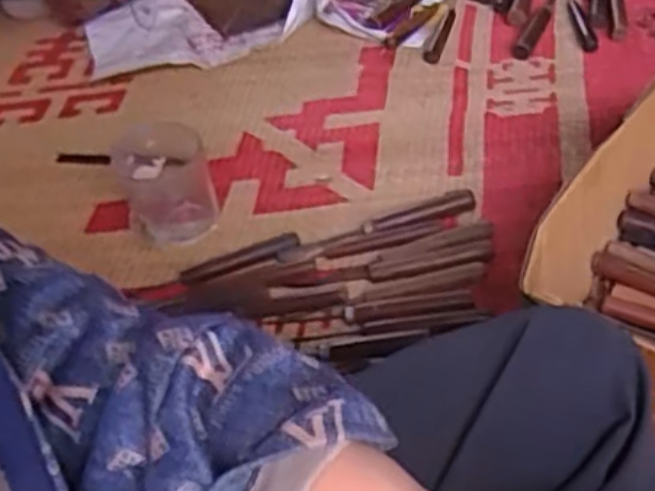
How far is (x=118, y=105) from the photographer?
1.09 metres

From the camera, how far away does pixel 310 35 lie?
1.10m

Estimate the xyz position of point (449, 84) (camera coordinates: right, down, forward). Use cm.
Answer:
(14.9, -19.3, 100.9)

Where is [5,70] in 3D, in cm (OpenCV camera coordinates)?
(-38.8, -22.1, 114.8)

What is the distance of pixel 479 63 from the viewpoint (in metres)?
1.03

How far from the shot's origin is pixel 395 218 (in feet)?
2.87

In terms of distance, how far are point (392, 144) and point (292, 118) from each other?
0.424 ft

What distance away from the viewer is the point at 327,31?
1.09 meters

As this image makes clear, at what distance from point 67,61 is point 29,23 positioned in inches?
3.53

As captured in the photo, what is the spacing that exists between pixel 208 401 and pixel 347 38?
2.771 feet

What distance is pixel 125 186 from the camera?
3.174 ft

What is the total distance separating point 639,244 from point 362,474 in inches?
21.64

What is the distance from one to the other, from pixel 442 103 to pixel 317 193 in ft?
0.62

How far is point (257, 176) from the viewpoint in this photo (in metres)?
0.96

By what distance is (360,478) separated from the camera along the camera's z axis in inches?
10.94

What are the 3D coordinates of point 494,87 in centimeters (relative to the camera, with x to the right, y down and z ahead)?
(20.1, -18.9, 99.9)

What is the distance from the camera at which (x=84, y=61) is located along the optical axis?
3.736 feet
